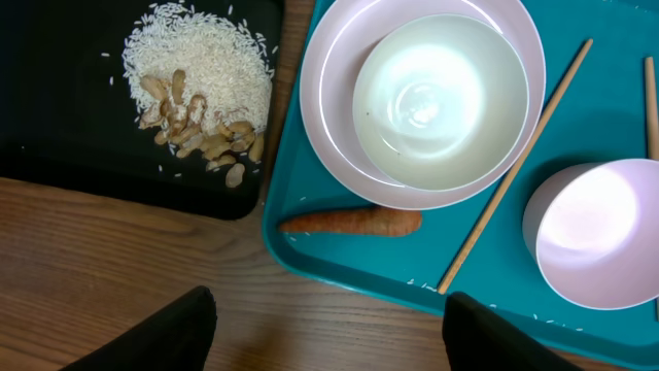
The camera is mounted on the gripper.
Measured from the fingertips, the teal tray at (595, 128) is 296 millimeters away.
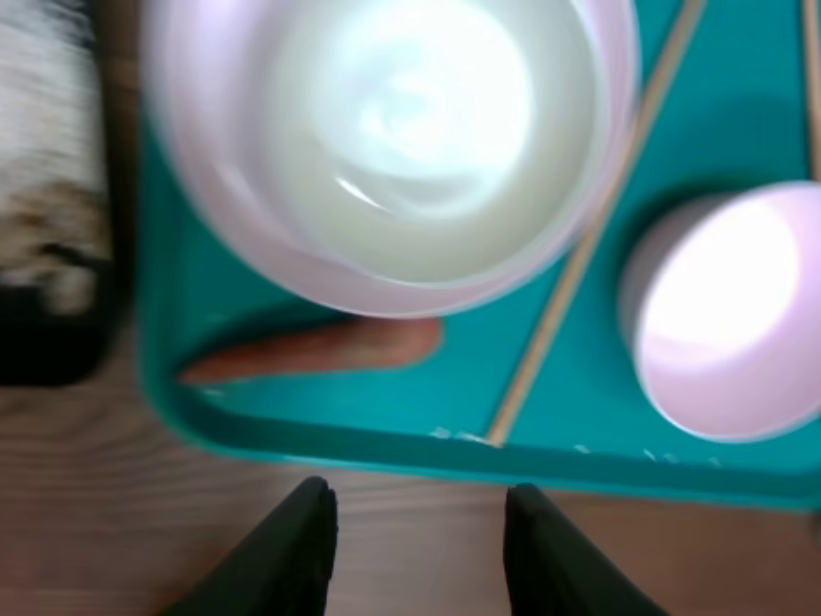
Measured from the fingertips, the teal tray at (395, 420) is 199 millimeters away.
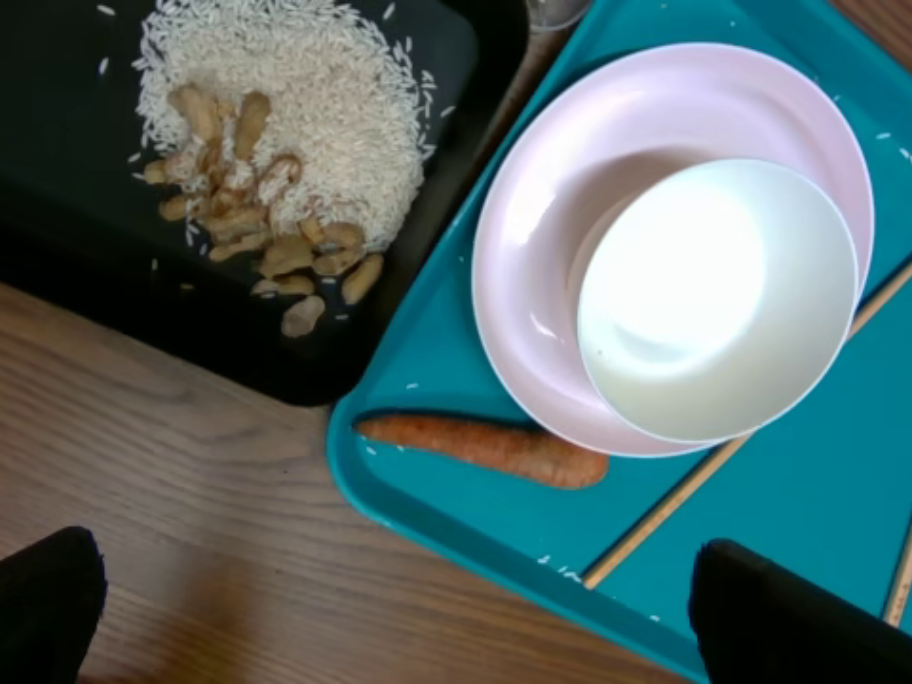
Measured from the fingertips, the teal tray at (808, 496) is 343 millimeters away.
